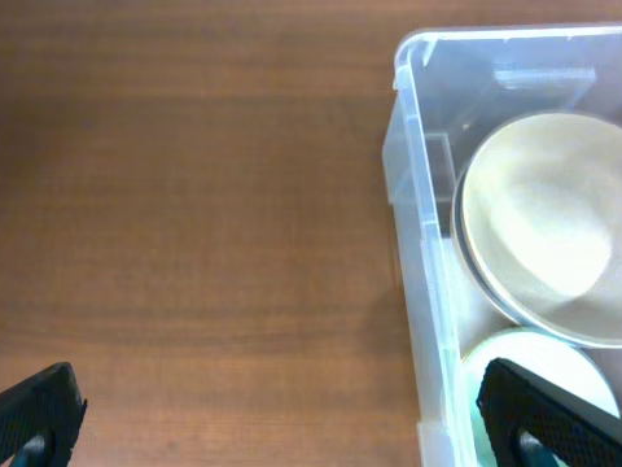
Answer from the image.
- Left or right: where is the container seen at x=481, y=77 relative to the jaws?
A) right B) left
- A
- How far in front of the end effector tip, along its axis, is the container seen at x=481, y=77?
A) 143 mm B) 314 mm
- B
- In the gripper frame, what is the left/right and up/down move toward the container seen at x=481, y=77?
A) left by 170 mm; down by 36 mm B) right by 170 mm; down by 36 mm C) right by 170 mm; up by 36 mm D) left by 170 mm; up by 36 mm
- C
